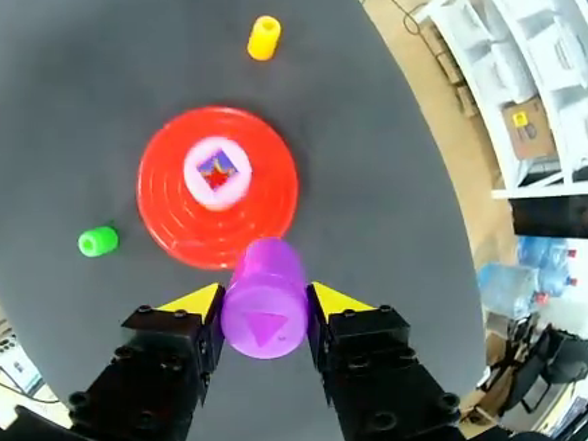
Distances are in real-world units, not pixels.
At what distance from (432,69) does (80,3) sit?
59.85 inches

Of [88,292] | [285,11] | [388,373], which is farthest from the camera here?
[285,11]

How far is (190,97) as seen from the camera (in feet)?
0.925

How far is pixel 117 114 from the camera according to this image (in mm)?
262

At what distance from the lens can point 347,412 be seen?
0.192 ft

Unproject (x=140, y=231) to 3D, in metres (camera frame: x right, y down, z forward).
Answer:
(-0.165, 0.016, 0.278)

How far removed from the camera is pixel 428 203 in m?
0.365

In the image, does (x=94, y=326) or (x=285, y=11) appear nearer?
(x=94, y=326)

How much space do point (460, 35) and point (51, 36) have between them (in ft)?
5.314

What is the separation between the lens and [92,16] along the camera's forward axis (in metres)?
0.234

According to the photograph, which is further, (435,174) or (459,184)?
(459,184)

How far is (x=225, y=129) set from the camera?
0.895 ft

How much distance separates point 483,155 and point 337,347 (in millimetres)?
1680

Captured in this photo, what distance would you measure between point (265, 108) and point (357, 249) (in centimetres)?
19.9

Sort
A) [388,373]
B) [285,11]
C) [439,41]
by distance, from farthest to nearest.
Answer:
[439,41], [285,11], [388,373]

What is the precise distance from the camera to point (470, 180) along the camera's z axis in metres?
1.308

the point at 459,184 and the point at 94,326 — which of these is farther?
the point at 459,184

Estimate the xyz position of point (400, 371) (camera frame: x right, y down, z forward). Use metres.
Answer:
(0.030, 0.044, 0.069)

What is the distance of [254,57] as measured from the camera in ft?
0.968

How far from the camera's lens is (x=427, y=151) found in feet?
1.184

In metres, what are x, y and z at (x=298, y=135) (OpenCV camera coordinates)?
(0.005, -0.097, 0.315)

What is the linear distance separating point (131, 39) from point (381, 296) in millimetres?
459

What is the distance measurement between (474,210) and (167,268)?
153.0 centimetres
